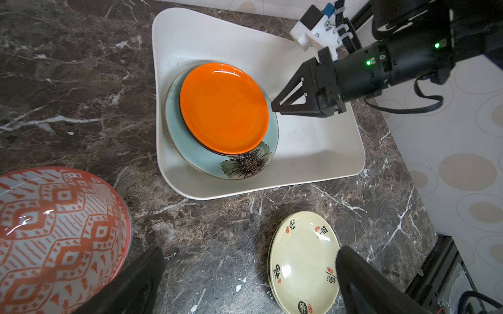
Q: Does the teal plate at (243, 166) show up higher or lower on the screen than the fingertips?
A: Higher.
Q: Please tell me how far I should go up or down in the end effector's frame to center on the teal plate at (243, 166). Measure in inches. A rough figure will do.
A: down 2
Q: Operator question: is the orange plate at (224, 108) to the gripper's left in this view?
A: Yes.
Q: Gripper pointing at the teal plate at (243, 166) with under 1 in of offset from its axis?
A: No.
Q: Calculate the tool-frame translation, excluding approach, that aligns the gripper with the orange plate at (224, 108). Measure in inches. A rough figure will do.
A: left 1 and up 1
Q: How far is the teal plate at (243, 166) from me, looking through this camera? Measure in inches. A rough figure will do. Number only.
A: 12
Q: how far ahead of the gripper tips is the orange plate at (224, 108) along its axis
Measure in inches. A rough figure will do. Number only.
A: 9
